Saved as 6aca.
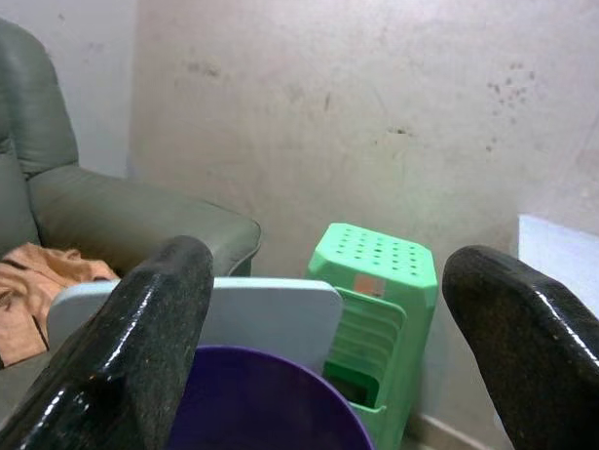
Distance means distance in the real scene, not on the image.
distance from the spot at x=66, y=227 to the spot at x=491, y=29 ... 106 cm
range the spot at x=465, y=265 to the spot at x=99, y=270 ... 82 cm
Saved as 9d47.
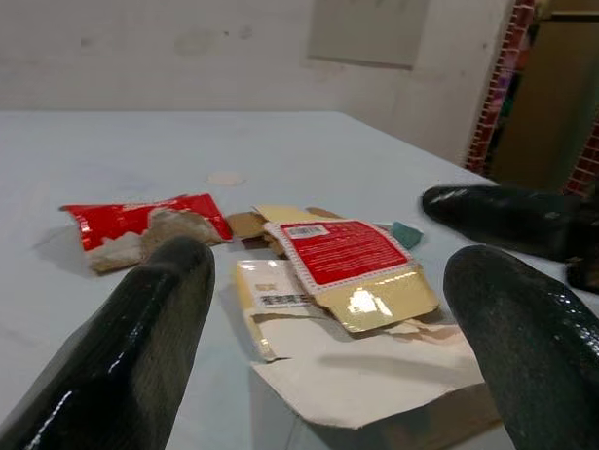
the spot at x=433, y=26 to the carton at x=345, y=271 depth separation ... 66 cm
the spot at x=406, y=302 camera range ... 26 cm
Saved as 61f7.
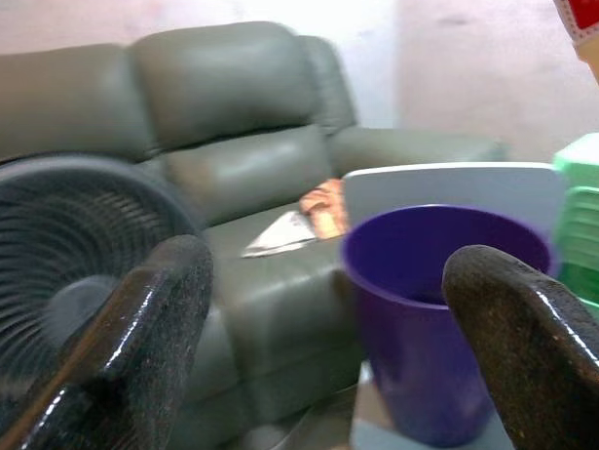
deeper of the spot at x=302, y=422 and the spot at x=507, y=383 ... the spot at x=302, y=422
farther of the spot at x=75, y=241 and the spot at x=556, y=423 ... the spot at x=75, y=241
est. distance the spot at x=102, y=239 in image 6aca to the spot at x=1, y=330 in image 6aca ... 25 cm
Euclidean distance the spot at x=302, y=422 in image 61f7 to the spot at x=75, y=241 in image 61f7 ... 84 cm
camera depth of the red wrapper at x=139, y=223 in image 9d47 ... 30 cm
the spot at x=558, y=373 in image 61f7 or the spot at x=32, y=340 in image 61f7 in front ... the spot at x=558, y=373 in image 61f7
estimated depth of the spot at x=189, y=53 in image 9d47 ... 83 cm
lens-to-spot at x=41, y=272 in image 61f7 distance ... 32 cm
